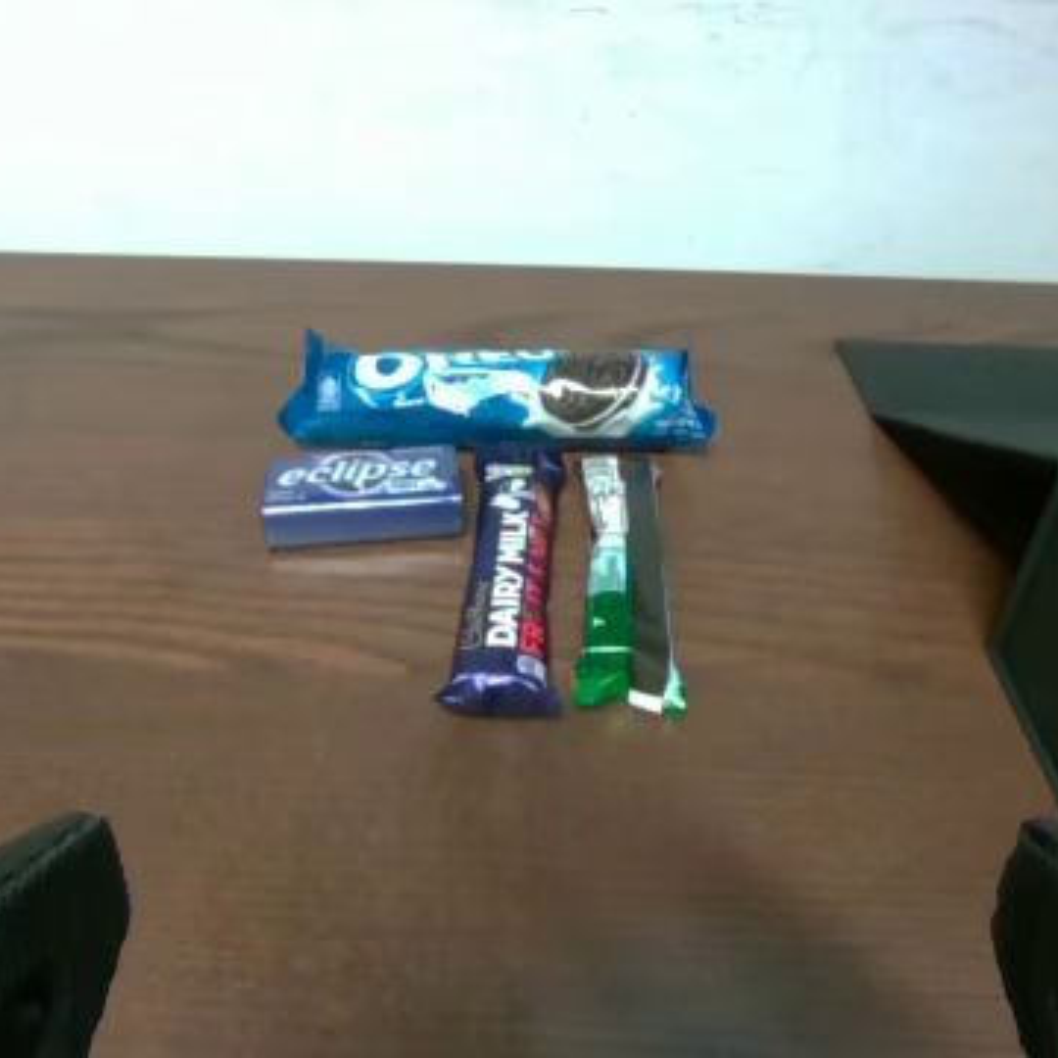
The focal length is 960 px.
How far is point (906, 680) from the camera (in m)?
0.336
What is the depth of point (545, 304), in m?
0.570
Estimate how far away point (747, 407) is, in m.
0.482
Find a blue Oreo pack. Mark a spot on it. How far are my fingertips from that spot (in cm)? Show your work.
Where the fingertips would meet: at (545, 869), depth: about 9.5 cm
Blue Oreo pack: at (556, 398), depth: about 40.9 cm
Ahead = object depth - fingertip depth = 40.9 - 9.5 = 31.4 cm
Right of the fingertips: about 0.2 cm
Down from the fingertips: about -9.1 cm
Total distance = sqrt(ahead^2 + right^2 + down^2) = sqrt(31.4^2 + 0.2^2 + (-9.1)^2) = 32.7 cm
